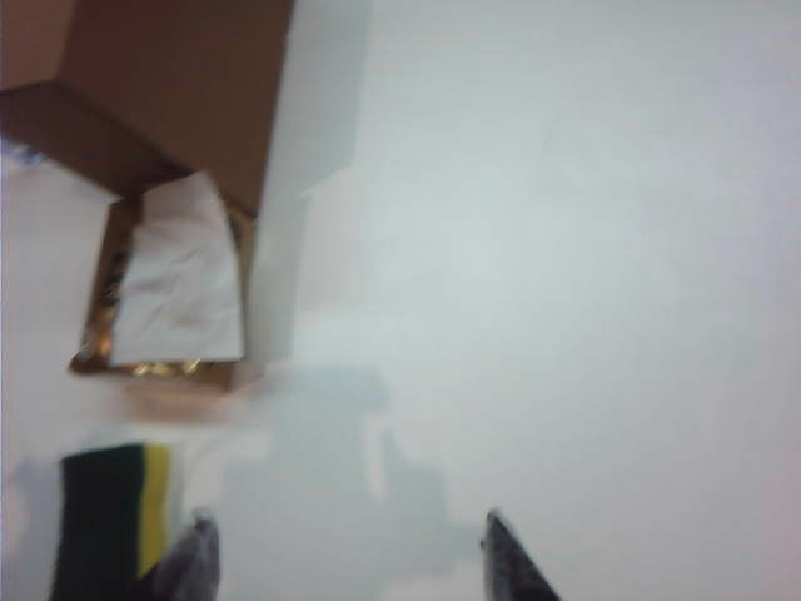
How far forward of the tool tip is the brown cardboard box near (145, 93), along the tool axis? 29.9 centimeters.
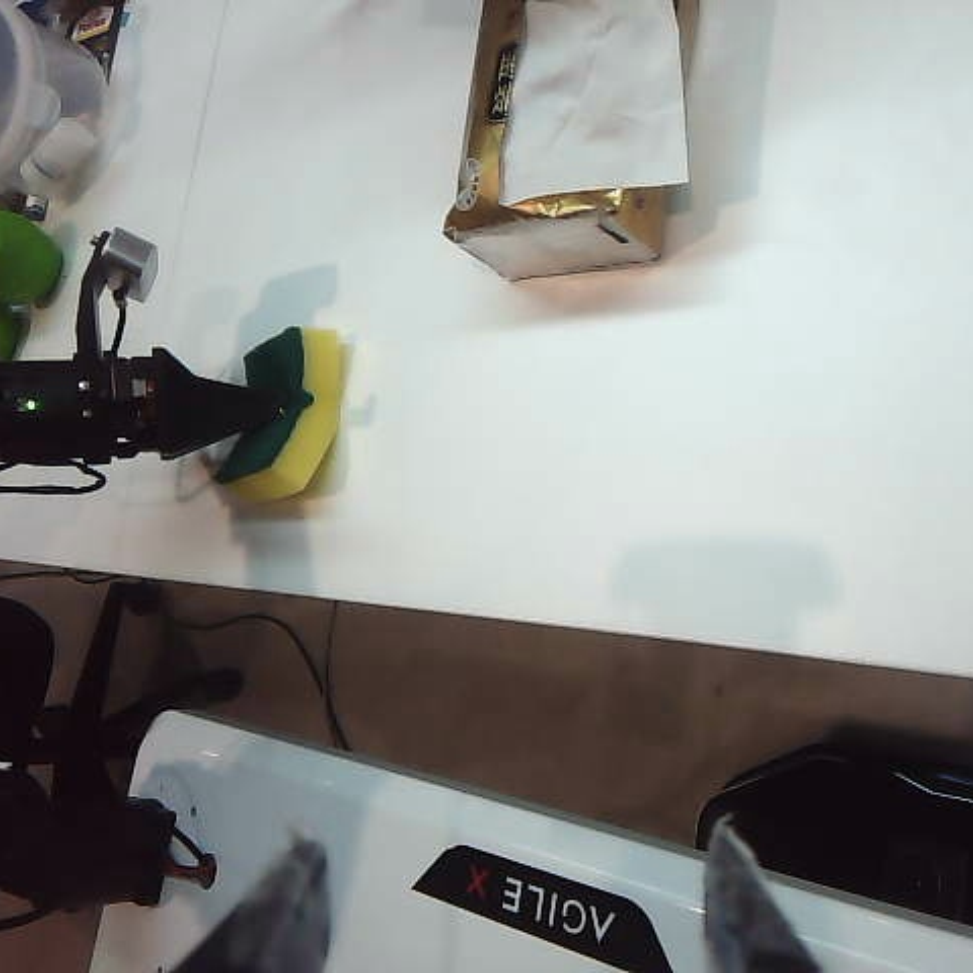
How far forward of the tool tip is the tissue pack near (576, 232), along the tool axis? 35.7 centimeters.
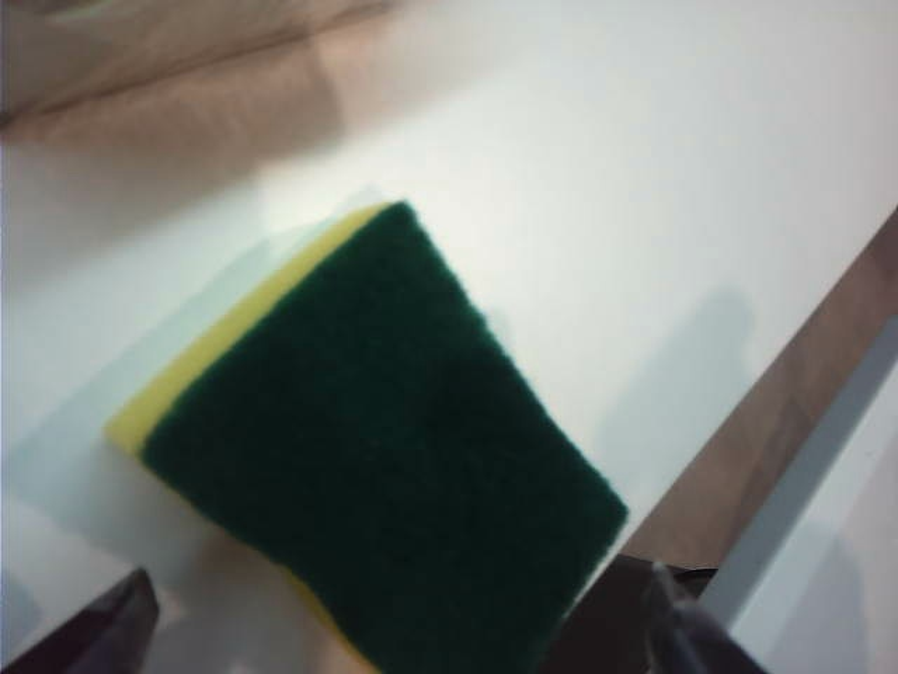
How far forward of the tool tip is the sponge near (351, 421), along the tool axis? 3.4 centimeters.
